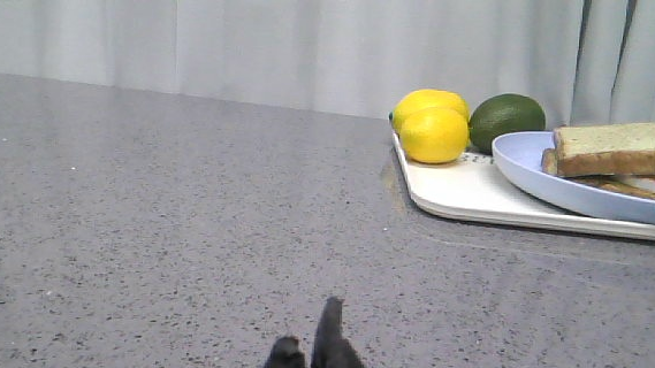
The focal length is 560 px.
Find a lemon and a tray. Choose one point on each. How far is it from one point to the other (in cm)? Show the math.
Lemon: at (434, 135), depth ~ 54.0 cm
Tray: at (467, 189), depth ~ 50.9 cm
Difference in the image plane ~ 6.0 cm
Depth difference = 54.0 - 50.9 = 3.1 cm
Distance = sqrt(difference in the image plane**2 + depth difference**2) = sqrt(6.0**2 + 3.1**2) = 6.8 cm
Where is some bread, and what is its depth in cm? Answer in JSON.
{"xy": [633, 148], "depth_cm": 46.7}
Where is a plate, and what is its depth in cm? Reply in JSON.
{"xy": [631, 207], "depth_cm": 42.4}
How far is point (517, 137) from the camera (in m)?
0.578
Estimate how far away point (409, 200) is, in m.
0.472
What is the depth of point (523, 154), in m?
0.582
